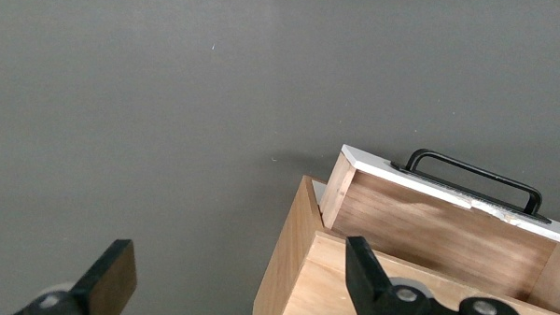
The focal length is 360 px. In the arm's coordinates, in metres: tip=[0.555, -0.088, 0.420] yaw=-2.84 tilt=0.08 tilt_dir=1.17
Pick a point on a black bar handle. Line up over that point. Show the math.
Black bar handle: at (534, 204)
Where the gripper would land: (272, 123)
Gap right in the picture ≈ 0.326 m
Gap up in the picture ≈ -0.083 m
Picture right, in the arm's axes = (cos(yaw), sin(yaw)) = (cos(-2.84), sin(-2.84)) = (-0.955, -0.297)
Picture up, in the arm's axes = (-sin(yaw), cos(yaw)) = (0.297, -0.955)
Move = gap right × picture right + gap up × picture up = 0.326 × (-0.955, -0.297) + (-0.083) × (0.297, -0.955) = (-0.336, -0.018) m
Goal = tip + move = (0.555, -0.088) + (-0.336, -0.018) = (0.219, -0.106) m
Length of the move = √((-0.336)² + (-0.018)²) = 0.336 m
Lined up to begin with (within 0.02 m)? 0.336 ≥ 0.02, so no
